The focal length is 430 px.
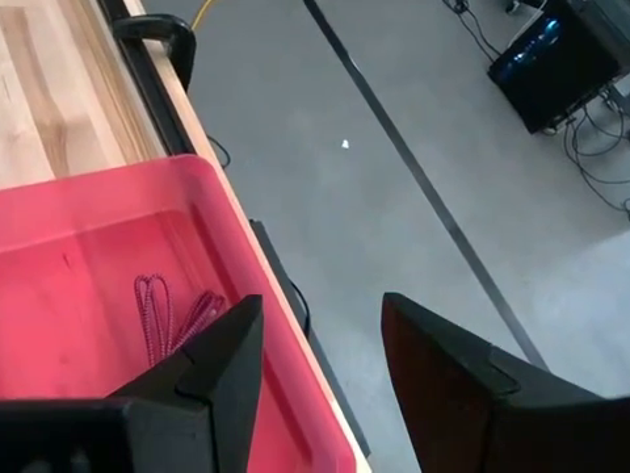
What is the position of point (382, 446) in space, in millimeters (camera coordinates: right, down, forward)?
(199, 623, 1279)

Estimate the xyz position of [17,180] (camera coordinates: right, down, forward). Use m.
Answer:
(-0.231, -0.043, 0.314)

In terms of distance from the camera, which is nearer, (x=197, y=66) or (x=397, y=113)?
(x=197, y=66)

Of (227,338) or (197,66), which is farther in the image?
(197,66)

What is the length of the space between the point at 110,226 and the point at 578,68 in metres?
2.48

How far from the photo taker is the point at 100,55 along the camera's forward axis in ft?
1.30

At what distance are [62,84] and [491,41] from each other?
9.609 feet

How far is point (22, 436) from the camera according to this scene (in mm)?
35

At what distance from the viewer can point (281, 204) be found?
1507mm

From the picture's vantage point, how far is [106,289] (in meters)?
0.31

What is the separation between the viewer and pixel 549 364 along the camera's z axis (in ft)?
5.60

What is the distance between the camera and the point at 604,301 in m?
2.04

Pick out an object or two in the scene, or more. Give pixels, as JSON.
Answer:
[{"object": "dark red cable", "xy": [171, 315]}]

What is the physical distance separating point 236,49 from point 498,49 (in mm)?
1809

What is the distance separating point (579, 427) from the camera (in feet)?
0.15

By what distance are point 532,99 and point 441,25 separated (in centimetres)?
68.8

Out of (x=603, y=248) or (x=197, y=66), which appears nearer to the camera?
(x=197, y=66)

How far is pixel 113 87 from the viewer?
387mm
